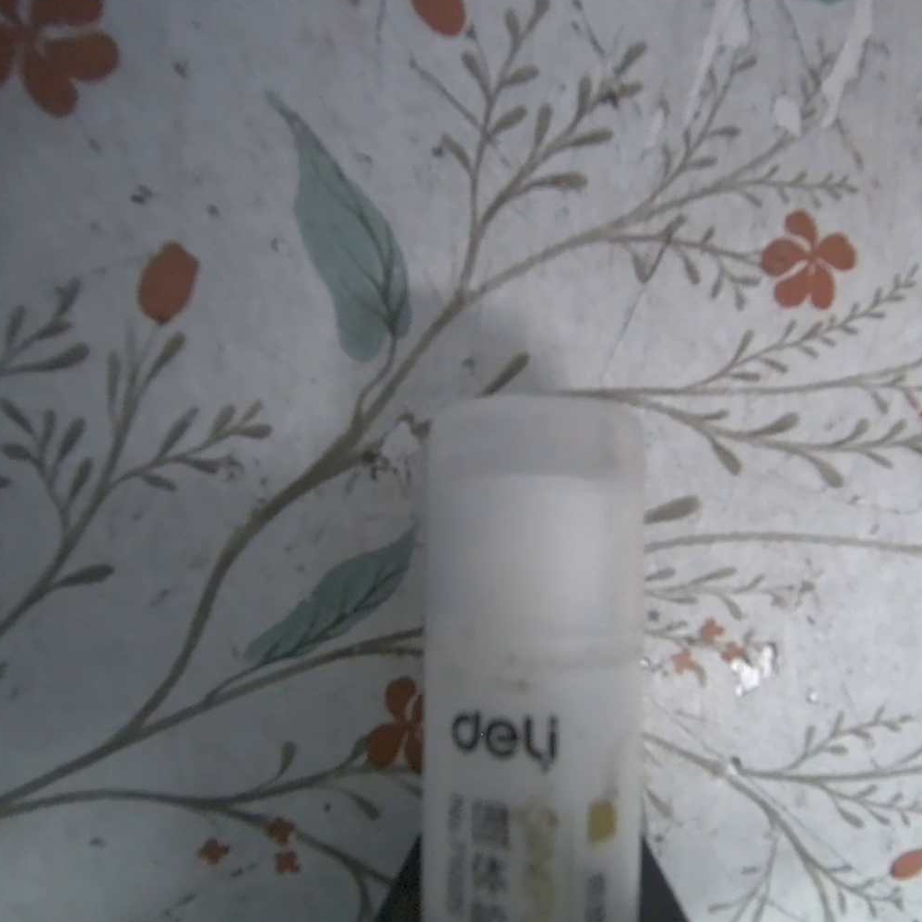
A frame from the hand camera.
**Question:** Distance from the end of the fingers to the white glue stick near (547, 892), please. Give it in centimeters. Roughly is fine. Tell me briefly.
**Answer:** It measures 3 centimetres.

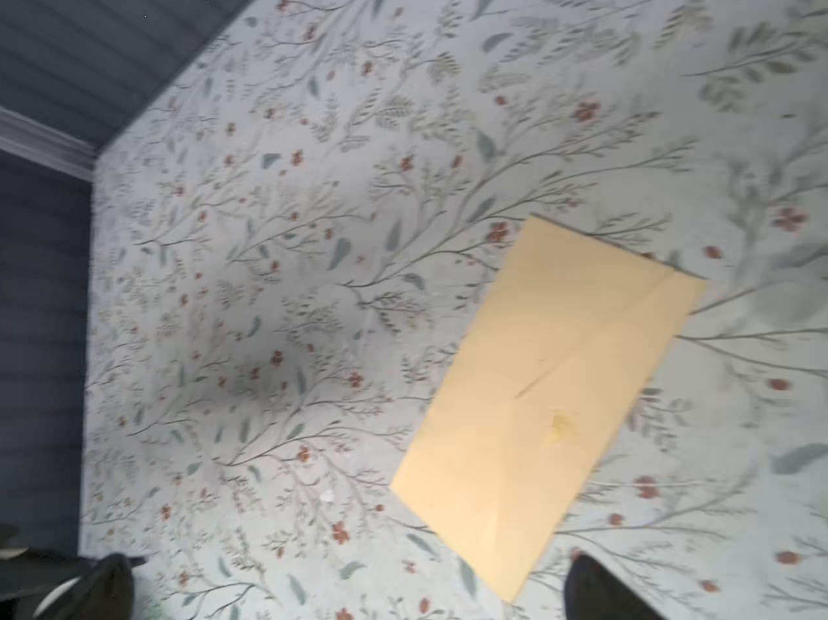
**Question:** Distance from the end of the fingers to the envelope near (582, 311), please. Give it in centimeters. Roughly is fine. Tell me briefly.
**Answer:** It measures 24 centimetres.

